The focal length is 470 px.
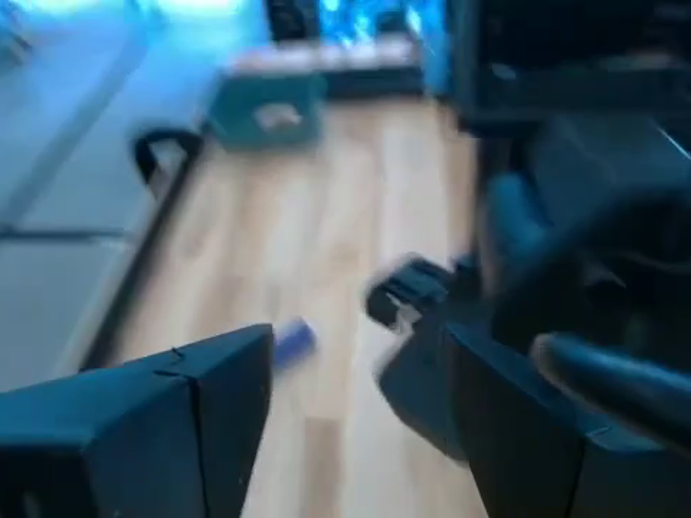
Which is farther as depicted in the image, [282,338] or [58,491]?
[282,338]

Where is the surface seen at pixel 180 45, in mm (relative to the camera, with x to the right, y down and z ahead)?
(-1072, -1389, 2960)

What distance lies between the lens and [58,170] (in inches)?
84.83

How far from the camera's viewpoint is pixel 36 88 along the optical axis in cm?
277.2

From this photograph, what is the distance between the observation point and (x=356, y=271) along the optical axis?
475 mm

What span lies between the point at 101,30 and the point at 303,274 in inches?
143.63

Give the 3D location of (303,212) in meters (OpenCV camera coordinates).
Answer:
(-0.050, -0.054, 0.539)

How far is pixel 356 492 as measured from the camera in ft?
1.099

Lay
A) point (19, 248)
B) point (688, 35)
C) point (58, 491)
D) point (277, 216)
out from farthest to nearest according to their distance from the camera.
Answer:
point (19, 248), point (277, 216), point (688, 35), point (58, 491)

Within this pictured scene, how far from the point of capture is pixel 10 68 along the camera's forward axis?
9.839 feet

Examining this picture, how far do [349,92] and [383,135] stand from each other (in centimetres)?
10.8

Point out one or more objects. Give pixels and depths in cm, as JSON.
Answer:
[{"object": "blue block", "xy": [292, 338], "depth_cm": 40.7}]

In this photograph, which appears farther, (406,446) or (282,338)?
(282,338)

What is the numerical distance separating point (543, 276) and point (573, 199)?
0.084 ft

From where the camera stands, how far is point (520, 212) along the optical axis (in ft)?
0.474

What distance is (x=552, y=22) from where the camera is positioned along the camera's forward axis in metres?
0.153

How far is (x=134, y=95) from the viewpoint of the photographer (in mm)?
2584

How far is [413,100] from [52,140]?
7.770 ft
